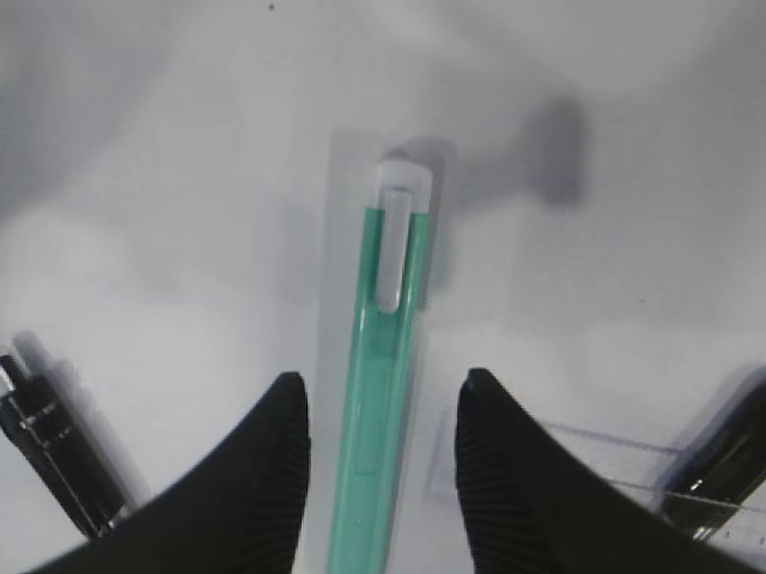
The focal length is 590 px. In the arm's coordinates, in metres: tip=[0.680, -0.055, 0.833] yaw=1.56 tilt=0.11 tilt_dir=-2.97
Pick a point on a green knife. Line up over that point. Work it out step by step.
Green knife: at (381, 396)
Where the gripper would land: (379, 332)
Gap right in the image ~ 0.000 m
Gap up in the image ~ -0.018 m
Image right, in the arm's axes = (cos(yaw), sin(yaw)) = (cos(1.56), sin(1.56)) = (0.011, 1.000)
Image up, in the arm's axes = (-sin(yaw), cos(yaw)) = (-1.000, 0.011)
Move = gap right * image right + gap up * image up = 0.000 * (0.011, 1.000) + (-0.018) * (-1.000, 0.011) = (0.018, 0.000) m
New position = tip + move = (0.680, -0.055) + (0.018, 0.000) = (0.698, -0.055) m
Length of the move = sqrt(0.018**2 + 0.000**2) = 0.018 m
Lined up to begin with (within 0.02 m)? 0.018 < 0.02, so yes
